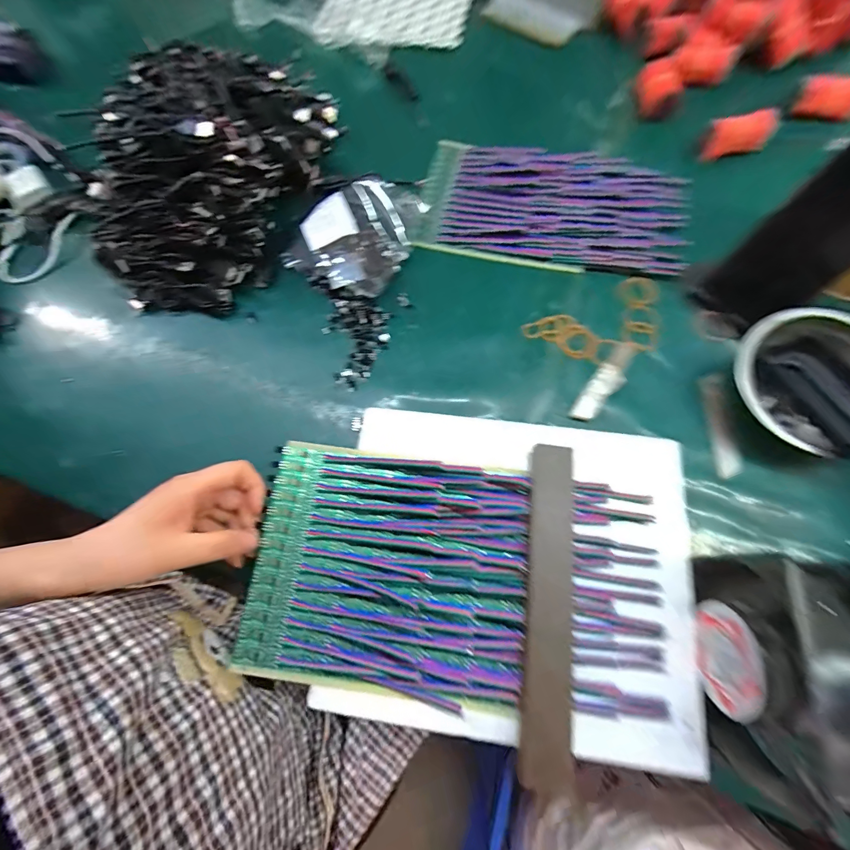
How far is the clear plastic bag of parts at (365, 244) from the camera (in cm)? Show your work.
Edges: (384, 180), (330, 289)
Actual span ≈ 13.0 cm
Span in the image = √((384 − 330)² + (289 − 180)²) = 122 px
Focal length ≈ 390 px
Distance from the camera = focal length × actual span / span in the image = 390 × 13.0 / 122 = 41.6 cm
